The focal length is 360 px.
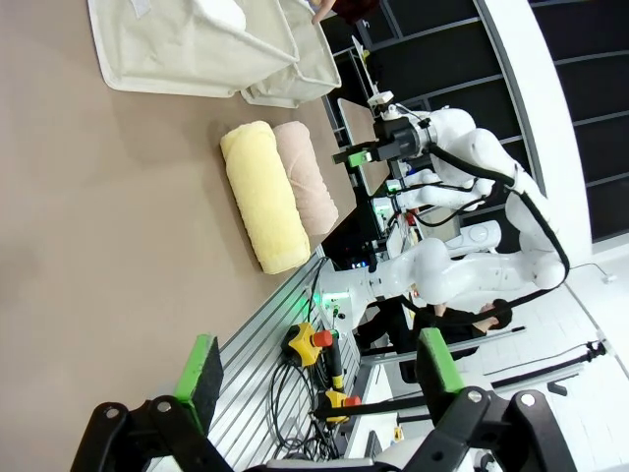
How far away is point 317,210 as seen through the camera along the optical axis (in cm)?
65.6

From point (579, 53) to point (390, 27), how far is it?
2.697 m

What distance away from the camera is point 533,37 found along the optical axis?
11.419 ft

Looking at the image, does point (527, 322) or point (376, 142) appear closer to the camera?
point (376, 142)

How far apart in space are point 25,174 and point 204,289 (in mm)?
237

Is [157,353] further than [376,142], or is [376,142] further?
[376,142]

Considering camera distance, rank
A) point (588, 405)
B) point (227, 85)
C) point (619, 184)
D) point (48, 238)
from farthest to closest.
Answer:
point (619, 184) > point (588, 405) > point (227, 85) > point (48, 238)

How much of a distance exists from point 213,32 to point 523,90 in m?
4.786

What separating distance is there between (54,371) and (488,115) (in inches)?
196.28

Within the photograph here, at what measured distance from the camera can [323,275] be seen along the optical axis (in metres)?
1.074

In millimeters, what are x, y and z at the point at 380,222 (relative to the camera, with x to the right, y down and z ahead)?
(395, -111, 2075)

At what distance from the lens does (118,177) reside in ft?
1.018

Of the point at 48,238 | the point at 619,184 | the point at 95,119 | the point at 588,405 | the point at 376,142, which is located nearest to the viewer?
the point at 48,238

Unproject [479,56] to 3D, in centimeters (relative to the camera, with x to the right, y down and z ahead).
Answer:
(217.0, -242.8, 389.3)

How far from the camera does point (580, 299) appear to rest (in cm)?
346.1

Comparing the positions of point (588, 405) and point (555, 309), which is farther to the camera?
point (555, 309)

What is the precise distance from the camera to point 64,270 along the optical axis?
23.6cm

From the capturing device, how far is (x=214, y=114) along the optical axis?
1.632ft

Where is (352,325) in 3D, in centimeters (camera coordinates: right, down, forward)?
(11.5, 25.2, 104.3)

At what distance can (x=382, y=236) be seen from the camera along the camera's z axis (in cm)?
203.9

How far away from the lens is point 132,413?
9.1 centimetres

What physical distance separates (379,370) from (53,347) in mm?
1216

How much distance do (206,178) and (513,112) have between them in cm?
480.9
